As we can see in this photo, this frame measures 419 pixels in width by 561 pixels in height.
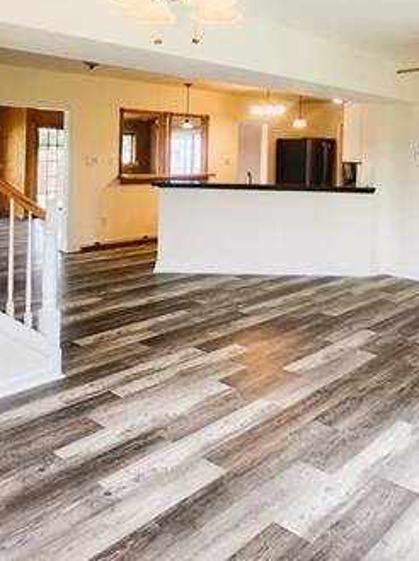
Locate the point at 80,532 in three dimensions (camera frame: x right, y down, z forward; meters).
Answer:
(-0.51, 0.94, 2.38)

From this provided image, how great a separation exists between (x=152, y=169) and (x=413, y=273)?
4.56 meters

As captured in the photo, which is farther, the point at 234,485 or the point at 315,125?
the point at 315,125

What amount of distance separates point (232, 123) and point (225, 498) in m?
8.09

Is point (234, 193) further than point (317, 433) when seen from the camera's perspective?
Yes

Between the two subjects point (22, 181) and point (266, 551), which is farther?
point (22, 181)

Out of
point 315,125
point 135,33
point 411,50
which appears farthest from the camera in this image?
point 315,125

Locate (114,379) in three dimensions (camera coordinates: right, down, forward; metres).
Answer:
(-0.62, 0.58, 3.72)

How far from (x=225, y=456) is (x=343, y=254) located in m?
4.33

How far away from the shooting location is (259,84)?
15.4ft

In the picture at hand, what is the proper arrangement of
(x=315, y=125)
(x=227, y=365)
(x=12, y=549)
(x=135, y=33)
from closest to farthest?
(x=12, y=549) < (x=135, y=33) < (x=227, y=365) < (x=315, y=125)

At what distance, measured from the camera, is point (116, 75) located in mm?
7351

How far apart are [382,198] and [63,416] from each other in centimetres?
486

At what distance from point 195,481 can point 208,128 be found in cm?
753

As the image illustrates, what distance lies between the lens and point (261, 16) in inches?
148

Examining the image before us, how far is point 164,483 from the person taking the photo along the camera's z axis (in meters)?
2.69

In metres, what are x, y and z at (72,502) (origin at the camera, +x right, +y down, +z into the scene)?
(-0.59, 0.89, 2.56)

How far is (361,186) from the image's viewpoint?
268 inches

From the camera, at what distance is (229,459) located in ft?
9.43

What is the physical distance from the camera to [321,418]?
3268 mm

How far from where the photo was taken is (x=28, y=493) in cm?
261

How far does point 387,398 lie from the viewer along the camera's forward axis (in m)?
3.52

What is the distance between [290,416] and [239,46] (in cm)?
255
